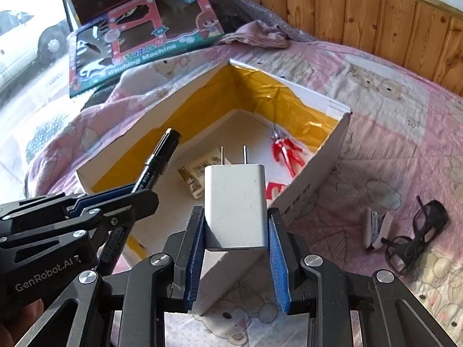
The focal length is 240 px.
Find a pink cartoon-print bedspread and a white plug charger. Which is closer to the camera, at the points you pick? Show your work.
Pink cartoon-print bedspread: pixel (414, 142), depth: about 37.3 cm
White plug charger: pixel (236, 205), depth: about 11.3 cm
Comparison: 11.3 < 37.3
Closer: white plug charger
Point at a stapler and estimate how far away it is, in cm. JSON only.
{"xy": [376, 229], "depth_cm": 27.8}
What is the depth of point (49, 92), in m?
2.826
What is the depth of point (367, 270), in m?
0.258
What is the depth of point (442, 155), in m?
0.343
